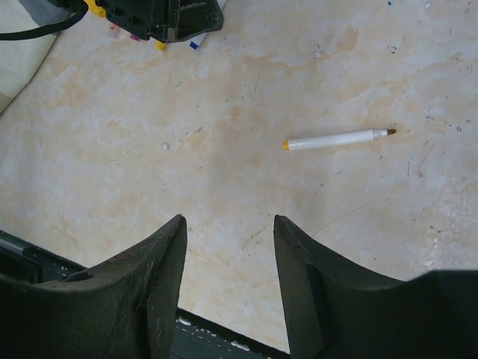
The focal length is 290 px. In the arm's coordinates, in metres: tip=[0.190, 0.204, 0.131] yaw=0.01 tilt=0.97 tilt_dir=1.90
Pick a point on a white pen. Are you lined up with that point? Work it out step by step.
White pen: at (369, 134)
Spot straight below the gripper: (288, 208)
Gap right in the picture ≈ 0.066 m
Gap up in the picture ≈ 0.059 m
Picture right, in the arm's axes = (cos(yaw), sin(yaw)) = (cos(0.01), sin(0.01)) = (1.000, 0.010)
Picture up, in the arm's axes = (-sin(yaw), cos(yaw)) = (-0.010, 1.000)
Move = gap right · picture right + gap up · picture up = 0.066 · (1.000, 0.010) + 0.059 · (-0.010, 1.000) = (0.065, 0.060) m
New position = tip + move = (0.190, 0.204) + (0.065, 0.060) = (0.255, 0.264) m
Distance to move = √(0.065² + 0.060²) = 0.088 m
Lined up (within 0.02 m)? 0.088 ≥ 0.02, so no
